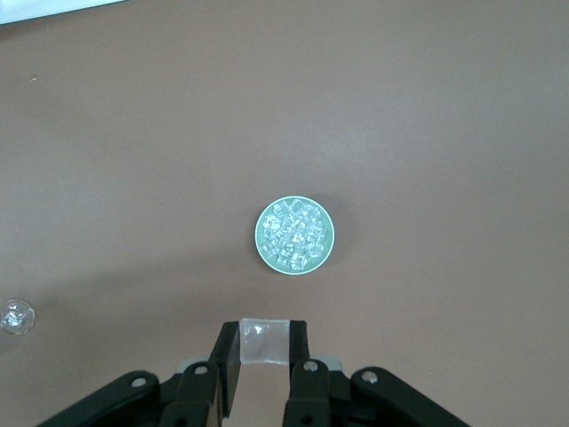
**Question:** Does the bowl measure less than 200 millimetres from side to side?
A) No
B) Yes
**Answer:** B

**Question:** Estimate the camera's range to the bowl.
A) 596 millimetres
B) 1314 millimetres
C) 885 millimetres
D) 1951 millimetres
**Answer:** A

